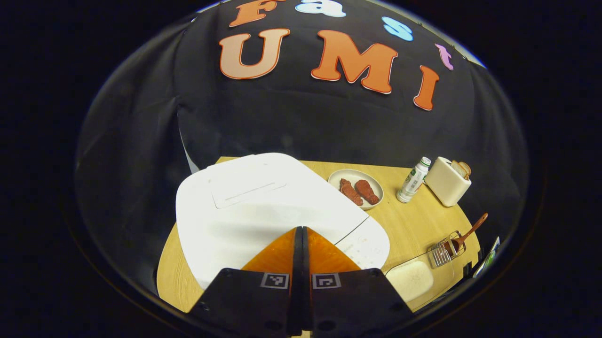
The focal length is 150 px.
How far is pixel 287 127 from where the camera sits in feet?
2.045

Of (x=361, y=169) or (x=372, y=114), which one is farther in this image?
(x=361, y=169)

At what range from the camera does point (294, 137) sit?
0.651 m

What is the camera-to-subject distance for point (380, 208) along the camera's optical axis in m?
0.445

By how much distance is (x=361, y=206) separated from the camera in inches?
17.59

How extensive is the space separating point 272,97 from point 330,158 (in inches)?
16.23

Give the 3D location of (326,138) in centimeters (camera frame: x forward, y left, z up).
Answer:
(64.0, -11.7, 15.4)

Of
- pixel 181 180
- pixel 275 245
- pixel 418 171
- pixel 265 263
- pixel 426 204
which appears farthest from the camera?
pixel 181 180

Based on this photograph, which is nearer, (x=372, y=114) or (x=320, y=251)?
(x=320, y=251)

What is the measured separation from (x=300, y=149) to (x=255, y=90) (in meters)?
0.366

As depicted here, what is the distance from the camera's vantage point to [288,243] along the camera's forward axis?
0.369ft

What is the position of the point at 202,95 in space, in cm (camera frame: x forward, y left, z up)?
(55.3, 49.3, 42.3)

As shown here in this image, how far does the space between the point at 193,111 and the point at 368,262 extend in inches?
35.90

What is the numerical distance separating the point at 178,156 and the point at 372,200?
0.966m

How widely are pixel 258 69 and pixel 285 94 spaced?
17.7 centimetres

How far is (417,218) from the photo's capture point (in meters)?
0.392

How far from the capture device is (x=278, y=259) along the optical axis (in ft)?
0.287

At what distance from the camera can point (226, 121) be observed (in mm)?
629

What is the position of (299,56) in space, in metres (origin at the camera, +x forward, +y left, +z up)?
(0.421, 0.001, 0.495)

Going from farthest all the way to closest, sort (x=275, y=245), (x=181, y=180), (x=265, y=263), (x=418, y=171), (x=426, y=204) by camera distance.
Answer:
(x=181, y=180), (x=426, y=204), (x=418, y=171), (x=275, y=245), (x=265, y=263)

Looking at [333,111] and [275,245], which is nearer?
[275,245]

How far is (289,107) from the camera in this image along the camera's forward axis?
0.563 m

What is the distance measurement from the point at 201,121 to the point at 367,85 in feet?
2.674
